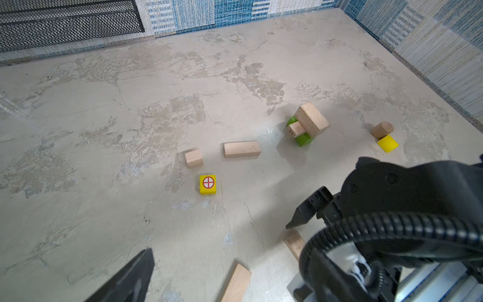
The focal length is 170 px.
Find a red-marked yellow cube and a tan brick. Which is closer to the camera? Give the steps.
Red-marked yellow cube: pixel (208, 184), depth ≈ 30.5 cm
Tan brick: pixel (242, 149), depth ≈ 34.8 cm
Compare the depths: 30.5 < 34.8
Closer to the camera: red-marked yellow cube
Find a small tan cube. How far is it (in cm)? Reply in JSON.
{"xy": [194, 159], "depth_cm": 31.2}
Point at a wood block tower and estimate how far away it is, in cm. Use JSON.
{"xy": [307, 127], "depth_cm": 33.9}
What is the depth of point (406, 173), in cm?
11.0
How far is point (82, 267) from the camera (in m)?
0.25
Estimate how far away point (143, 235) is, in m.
0.28
